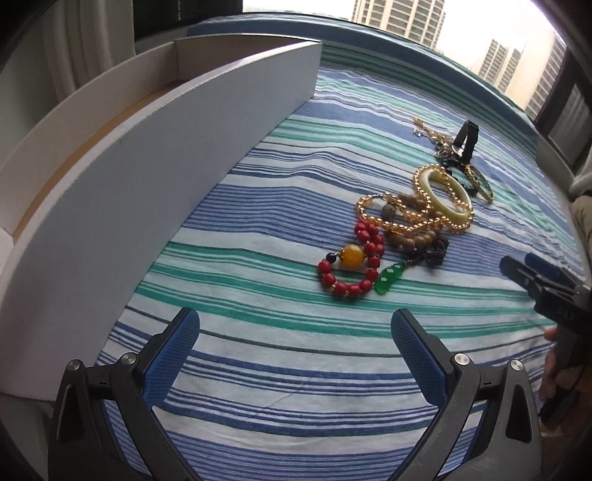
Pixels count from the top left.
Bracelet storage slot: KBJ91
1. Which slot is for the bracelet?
KBJ91
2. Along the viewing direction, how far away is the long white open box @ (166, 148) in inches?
4.6 in.
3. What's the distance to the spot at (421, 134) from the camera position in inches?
11.9 in.
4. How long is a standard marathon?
A standard marathon is about 42.2 kilometres long.
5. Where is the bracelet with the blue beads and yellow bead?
The bracelet with the yellow bead has red beads, not blue, and it lies on the cloth.
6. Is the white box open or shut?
Open
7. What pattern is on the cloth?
Stripes
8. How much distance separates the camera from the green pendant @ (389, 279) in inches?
6.5 in.
